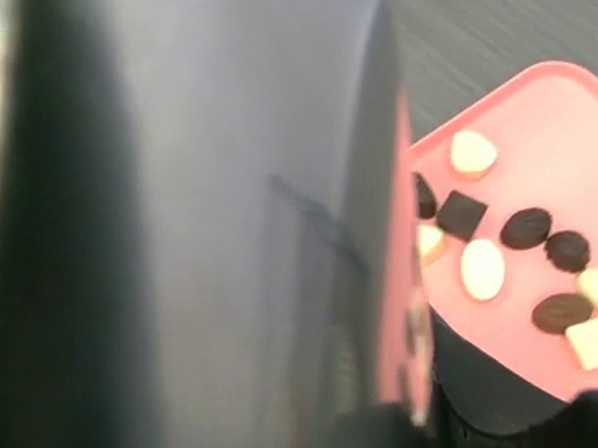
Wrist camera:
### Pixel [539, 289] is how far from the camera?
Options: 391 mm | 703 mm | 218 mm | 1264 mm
391 mm

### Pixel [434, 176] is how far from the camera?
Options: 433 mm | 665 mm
433 mm

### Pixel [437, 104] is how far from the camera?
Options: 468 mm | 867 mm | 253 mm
468 mm

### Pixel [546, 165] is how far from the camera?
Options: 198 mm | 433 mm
433 mm

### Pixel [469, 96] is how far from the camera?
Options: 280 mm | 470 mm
470 mm

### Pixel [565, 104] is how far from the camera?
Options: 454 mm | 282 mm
454 mm

